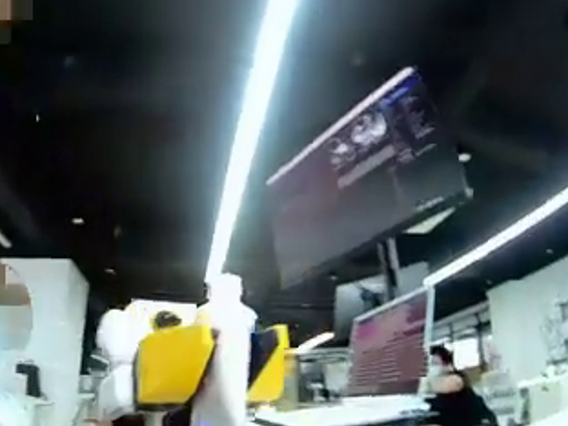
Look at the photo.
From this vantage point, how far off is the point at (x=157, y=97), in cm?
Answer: 249.3
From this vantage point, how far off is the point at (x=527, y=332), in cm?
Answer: 455.5
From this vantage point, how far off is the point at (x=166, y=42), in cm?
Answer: 213.9
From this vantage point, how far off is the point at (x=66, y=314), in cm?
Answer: 394.9
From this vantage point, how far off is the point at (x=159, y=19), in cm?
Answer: 198.9
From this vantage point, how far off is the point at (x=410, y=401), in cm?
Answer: 63.9
